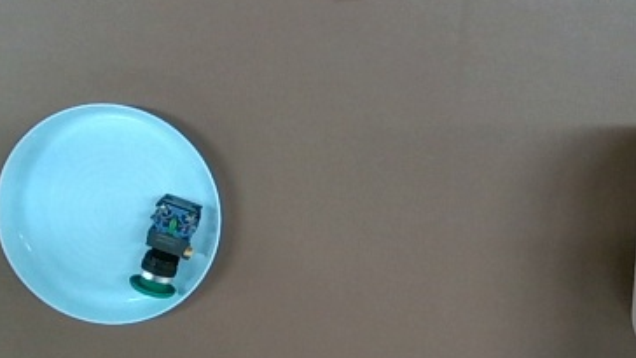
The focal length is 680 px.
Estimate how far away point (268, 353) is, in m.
0.578
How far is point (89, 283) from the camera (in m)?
0.568
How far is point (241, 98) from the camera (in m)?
0.546
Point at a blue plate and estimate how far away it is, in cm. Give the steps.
Position in the image: (82, 179)
Edges: (107, 105), (107, 323)
Apparent size = 323 - 105 = 218 px
Real size ≈ 18.0 cm
Distance from the camera = focal length × real size / apparent size = 680 × 18.0 / 218 = 56.1 cm
